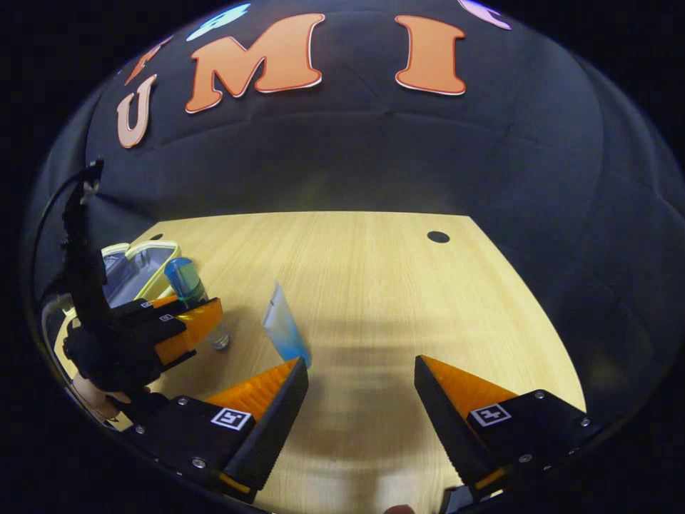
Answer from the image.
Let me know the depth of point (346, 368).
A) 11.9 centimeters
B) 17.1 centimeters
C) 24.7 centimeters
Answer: C) 24.7 centimeters
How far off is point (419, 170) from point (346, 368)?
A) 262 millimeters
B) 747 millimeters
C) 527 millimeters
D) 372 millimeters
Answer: C) 527 millimeters
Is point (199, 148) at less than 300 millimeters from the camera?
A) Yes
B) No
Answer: B) No
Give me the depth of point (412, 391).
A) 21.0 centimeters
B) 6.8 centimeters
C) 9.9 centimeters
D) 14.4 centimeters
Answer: A) 21.0 centimeters
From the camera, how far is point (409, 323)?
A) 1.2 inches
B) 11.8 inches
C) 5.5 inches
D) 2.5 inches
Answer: B) 11.8 inches
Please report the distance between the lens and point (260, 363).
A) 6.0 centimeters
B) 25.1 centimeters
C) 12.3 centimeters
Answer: B) 25.1 centimeters
